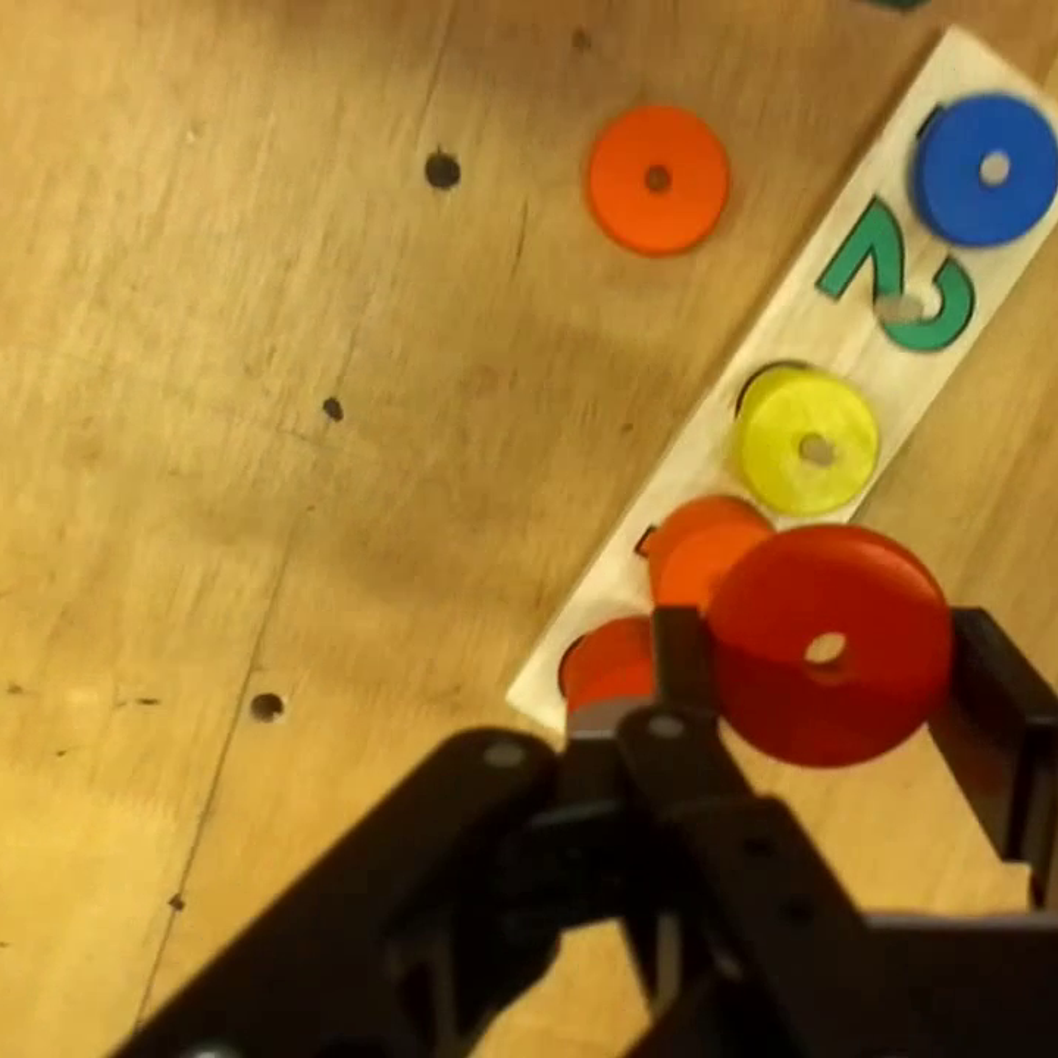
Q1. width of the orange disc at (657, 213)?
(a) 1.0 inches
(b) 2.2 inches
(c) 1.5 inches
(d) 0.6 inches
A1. (c) 1.5 inches

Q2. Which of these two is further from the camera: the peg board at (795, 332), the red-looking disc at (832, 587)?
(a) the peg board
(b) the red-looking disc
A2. (a) the peg board

